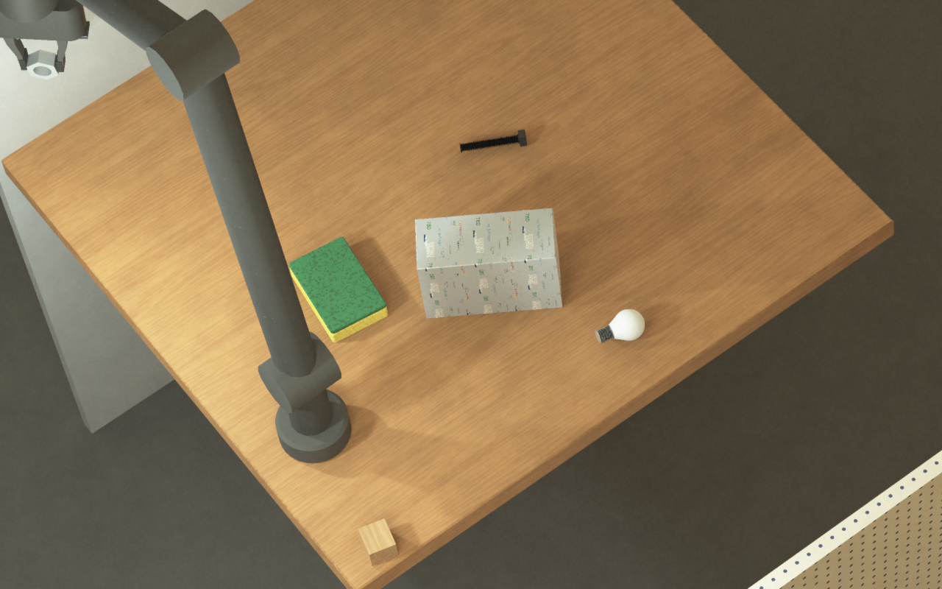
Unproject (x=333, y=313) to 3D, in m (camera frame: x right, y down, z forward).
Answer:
(-0.154, 0.021, 3.943)

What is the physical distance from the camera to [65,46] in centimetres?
389.2

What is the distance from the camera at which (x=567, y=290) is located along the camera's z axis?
3961 mm

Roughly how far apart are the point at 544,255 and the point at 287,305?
34.7cm

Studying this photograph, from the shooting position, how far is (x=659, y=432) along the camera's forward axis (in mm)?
4584

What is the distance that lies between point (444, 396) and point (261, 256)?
39.8 cm

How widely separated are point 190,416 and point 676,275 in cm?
94.6

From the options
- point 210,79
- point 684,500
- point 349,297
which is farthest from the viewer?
point 684,500

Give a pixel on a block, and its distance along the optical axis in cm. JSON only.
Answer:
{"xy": [378, 542], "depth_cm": 378.1}

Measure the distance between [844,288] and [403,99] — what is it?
828 mm

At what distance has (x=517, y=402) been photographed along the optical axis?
12.759ft

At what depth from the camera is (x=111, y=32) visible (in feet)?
13.424

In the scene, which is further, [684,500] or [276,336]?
[684,500]

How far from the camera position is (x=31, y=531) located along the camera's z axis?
4.591 meters

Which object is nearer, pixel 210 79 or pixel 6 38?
pixel 210 79

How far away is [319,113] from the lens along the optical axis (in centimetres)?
412.3

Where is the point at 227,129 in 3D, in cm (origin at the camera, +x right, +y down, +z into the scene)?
(-23.8, -16.1, 342.8)

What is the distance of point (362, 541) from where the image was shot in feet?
12.461

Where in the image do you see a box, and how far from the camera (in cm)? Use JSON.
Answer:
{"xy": [488, 263], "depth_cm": 386.6}
